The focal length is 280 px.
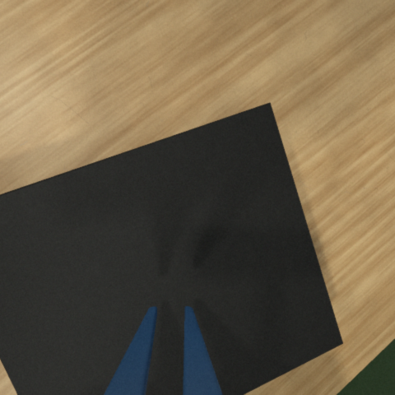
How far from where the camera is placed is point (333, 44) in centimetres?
19.2

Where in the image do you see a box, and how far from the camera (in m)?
[142, 250], 0.146 m

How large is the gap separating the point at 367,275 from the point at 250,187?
0.125 metres

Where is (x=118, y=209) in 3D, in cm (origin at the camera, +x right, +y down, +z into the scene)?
(-4.1, 0.6, 14.2)

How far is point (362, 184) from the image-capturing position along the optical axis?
8.04 inches

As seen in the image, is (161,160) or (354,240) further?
(354,240)

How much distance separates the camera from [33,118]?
0.503 ft

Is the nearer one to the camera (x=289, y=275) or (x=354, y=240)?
(x=289, y=275)

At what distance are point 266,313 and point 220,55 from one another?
158 mm

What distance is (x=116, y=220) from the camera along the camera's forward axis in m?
0.142

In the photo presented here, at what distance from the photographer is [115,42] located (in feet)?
0.527

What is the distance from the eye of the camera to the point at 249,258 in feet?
0.525

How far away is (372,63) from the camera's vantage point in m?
0.199

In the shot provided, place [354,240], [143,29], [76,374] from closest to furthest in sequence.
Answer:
1. [76,374]
2. [143,29]
3. [354,240]

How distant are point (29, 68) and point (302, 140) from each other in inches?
6.73

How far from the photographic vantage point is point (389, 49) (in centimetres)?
20.2

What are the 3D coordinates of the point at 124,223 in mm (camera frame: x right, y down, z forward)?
(-38, 13, 143)

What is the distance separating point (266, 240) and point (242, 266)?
0.065 feet
